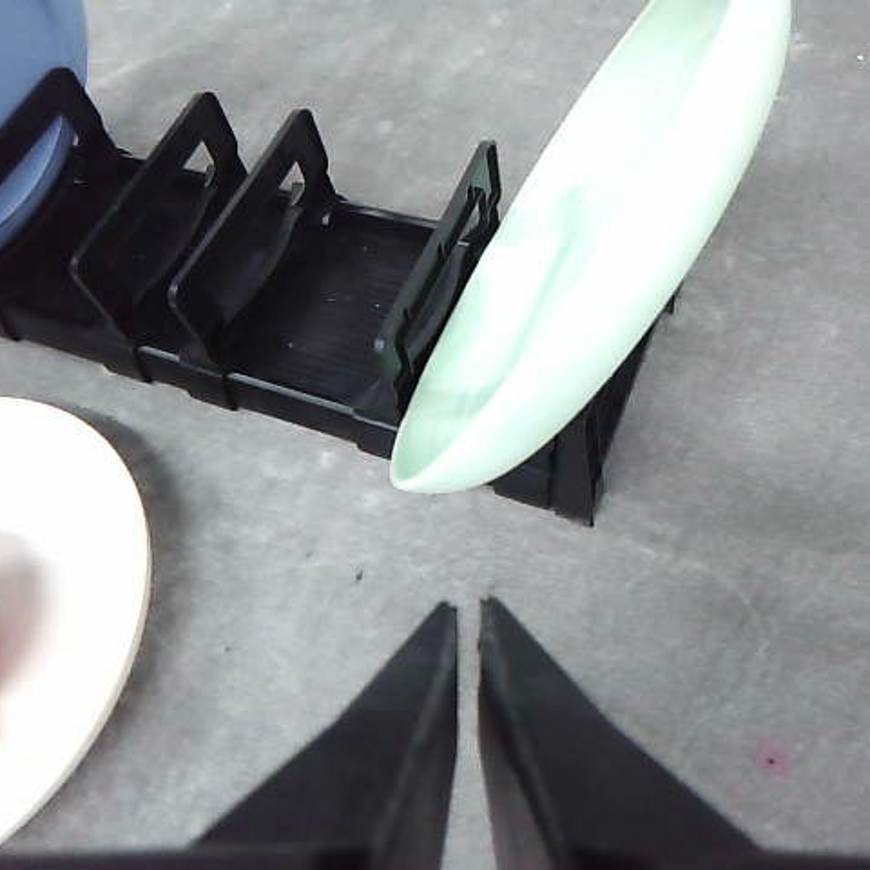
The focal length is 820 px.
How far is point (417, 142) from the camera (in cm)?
43.3
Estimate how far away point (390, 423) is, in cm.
32.6
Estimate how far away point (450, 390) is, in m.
0.32
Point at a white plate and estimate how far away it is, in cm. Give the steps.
Position in the image: (6, 481)
Opposite edges: (10, 399), (10, 834)
Apparent size = 834 - 399 = 435 px
Actual size ≈ 17.7 cm
Distance = focal length · actual size / apparent size = 820 · 17.7 / 435 = 33.4 cm
